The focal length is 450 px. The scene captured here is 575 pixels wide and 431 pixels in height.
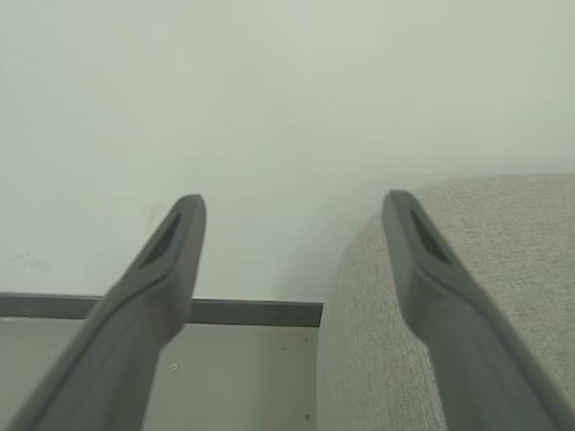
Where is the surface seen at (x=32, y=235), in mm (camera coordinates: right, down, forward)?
(-307, 24, 532)

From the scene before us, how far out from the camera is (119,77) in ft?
1.327

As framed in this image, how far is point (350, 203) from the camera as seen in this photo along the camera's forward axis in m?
0.488

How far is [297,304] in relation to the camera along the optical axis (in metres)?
0.594

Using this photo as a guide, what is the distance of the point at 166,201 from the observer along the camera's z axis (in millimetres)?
493

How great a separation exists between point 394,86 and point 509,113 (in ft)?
0.362

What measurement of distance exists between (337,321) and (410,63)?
0.229 metres

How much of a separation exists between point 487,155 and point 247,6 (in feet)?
0.878

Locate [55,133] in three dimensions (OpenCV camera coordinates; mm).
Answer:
(-235, -83, 443)

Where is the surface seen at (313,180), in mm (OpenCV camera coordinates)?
(27, -37, 470)

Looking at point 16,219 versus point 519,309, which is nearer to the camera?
point 519,309

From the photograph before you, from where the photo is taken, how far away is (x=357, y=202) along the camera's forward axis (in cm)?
48.7

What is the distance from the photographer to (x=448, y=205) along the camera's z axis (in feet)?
0.950

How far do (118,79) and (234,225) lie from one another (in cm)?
19.9

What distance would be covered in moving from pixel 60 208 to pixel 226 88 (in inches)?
9.82

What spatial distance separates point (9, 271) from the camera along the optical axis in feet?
1.881

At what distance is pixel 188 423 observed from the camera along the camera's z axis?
0.517 m

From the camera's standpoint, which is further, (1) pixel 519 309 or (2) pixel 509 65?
(2) pixel 509 65

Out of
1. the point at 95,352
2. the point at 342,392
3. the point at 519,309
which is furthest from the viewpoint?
the point at 342,392

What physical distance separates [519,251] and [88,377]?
0.232 metres

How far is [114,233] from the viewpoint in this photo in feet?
1.727

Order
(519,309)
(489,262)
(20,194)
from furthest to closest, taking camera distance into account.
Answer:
1. (20,194)
2. (489,262)
3. (519,309)

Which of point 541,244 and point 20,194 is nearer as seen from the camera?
point 541,244
